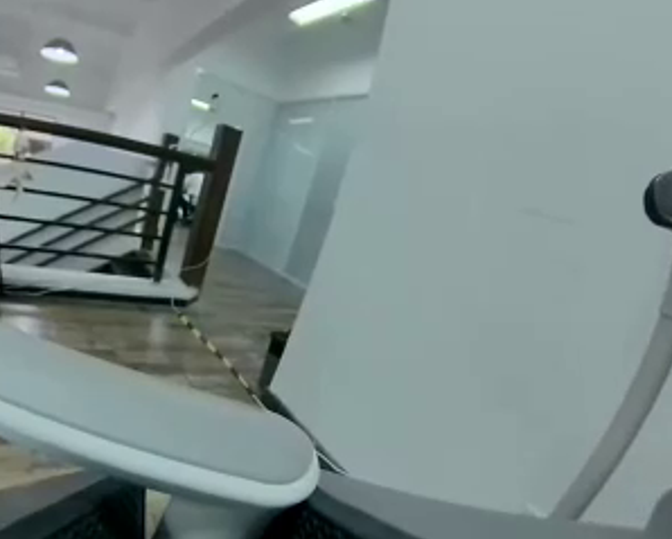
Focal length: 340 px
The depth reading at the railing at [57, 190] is 1.5 m.
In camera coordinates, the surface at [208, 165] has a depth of 2.1 m.
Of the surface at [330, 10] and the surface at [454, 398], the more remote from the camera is the surface at [330, 10].
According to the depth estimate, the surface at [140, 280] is 2.1 m from the camera.
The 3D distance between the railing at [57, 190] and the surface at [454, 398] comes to 2.2 m.
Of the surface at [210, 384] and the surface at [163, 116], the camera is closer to the surface at [210, 384].
